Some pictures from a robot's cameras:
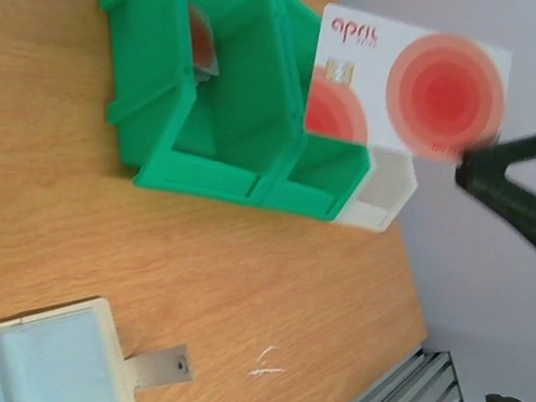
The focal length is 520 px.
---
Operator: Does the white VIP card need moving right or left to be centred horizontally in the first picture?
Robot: left
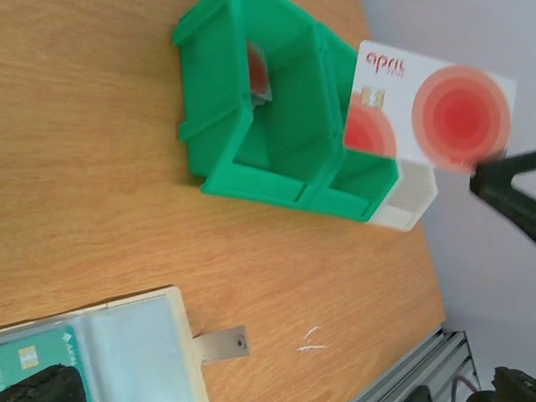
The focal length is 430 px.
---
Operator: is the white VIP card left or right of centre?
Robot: right
